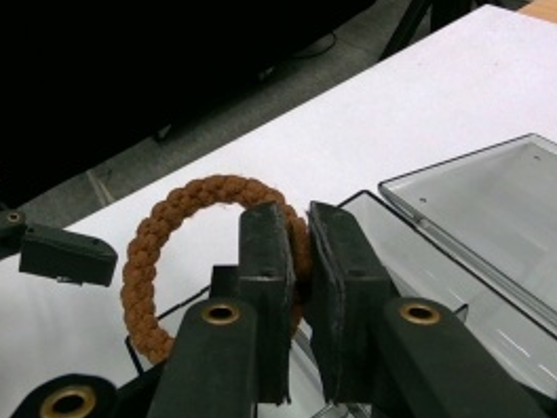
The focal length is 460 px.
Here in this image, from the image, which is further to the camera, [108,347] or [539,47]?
[539,47]

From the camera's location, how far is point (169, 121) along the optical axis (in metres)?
1.323

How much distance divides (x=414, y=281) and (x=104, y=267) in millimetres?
139

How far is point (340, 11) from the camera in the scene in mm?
1427

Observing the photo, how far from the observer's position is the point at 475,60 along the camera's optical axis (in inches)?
13.35

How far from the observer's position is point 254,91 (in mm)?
1453

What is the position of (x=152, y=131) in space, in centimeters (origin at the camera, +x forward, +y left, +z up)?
(131.1, 36.5, 22.3)

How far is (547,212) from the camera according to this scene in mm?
232

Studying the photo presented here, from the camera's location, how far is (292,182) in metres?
0.287

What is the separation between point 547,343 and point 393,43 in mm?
1285

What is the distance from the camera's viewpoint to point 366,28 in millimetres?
1595

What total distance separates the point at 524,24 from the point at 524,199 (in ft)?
0.621

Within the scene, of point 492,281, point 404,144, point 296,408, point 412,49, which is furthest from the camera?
point 412,49

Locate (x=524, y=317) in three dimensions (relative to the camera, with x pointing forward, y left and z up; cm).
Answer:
(16.0, -8.3, -3.7)

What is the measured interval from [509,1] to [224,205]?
1.517 metres

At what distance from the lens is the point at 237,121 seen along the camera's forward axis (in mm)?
1362

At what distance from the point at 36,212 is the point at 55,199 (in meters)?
0.062

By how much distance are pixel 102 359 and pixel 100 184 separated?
1143mm

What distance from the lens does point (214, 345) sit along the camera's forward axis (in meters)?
0.063

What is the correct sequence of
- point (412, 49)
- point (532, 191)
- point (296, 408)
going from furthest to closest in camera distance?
point (412, 49), point (532, 191), point (296, 408)

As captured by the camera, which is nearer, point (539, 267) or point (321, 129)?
point (539, 267)

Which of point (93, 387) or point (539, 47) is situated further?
point (539, 47)

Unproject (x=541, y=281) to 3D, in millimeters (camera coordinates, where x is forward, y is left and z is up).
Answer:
(205, -114, -32)
